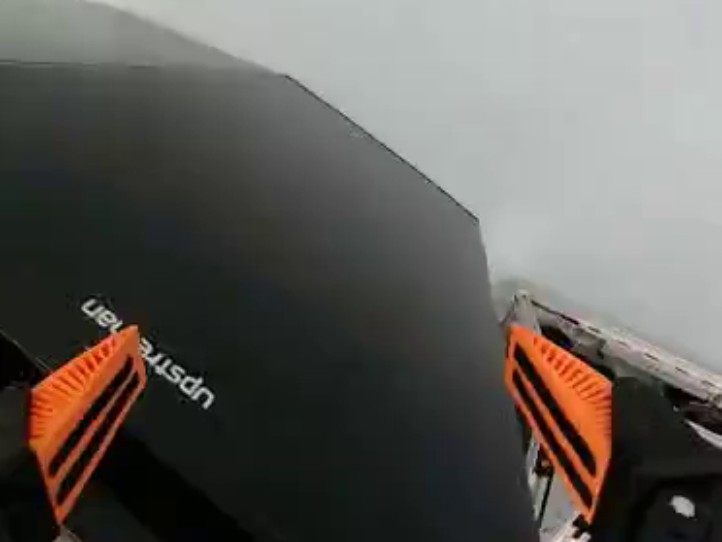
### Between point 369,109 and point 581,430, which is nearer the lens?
point 581,430

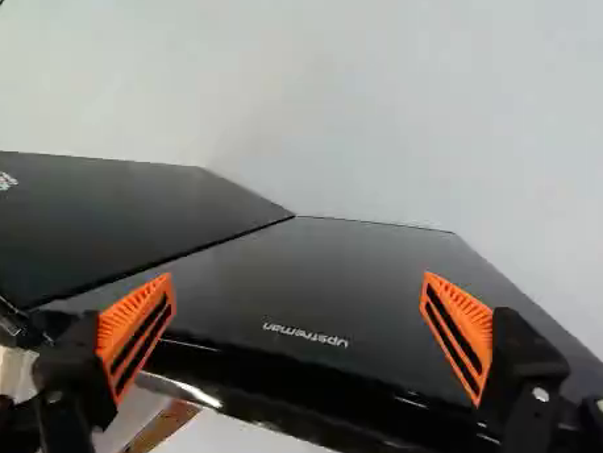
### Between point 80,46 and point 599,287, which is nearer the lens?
point 599,287

